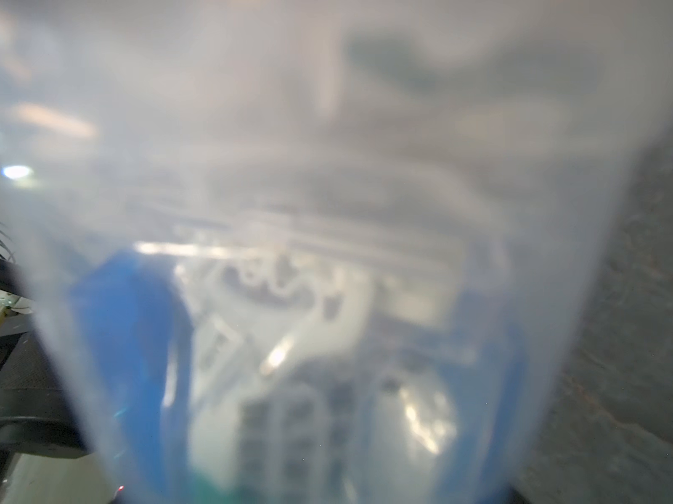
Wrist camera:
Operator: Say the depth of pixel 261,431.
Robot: 137 mm.
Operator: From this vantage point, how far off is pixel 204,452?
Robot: 150 mm.
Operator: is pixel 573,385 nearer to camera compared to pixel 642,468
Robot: Nope.
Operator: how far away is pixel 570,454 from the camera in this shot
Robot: 123 mm.
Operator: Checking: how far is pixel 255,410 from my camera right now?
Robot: 144 mm.
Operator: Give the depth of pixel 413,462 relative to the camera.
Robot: 67 mm.
